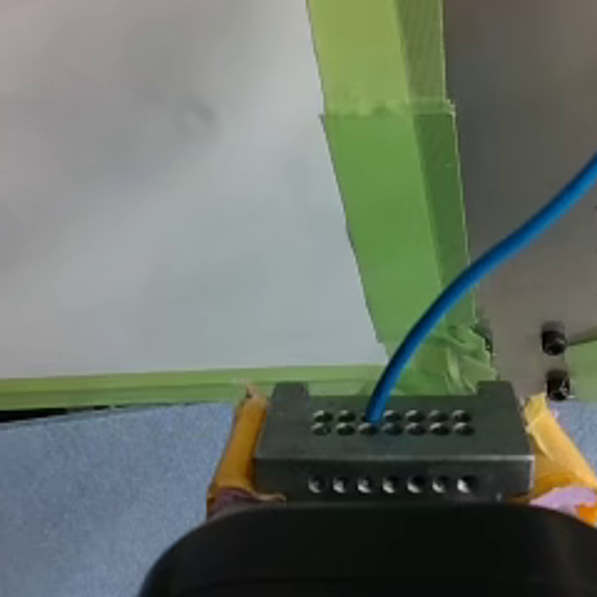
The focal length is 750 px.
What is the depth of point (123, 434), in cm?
39.4
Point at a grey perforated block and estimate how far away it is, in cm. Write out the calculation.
Position in the image: (391, 439)
Opposite edges: (257, 441), (528, 441)
Size in pixels = 528 - 257 = 271 px
Real size: about 4.2 cm
Distance = focal length * real size / size in pixels = 750 * 4.2 / 271 = 11.6 cm
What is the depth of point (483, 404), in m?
0.125
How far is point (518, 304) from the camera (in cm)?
30.2
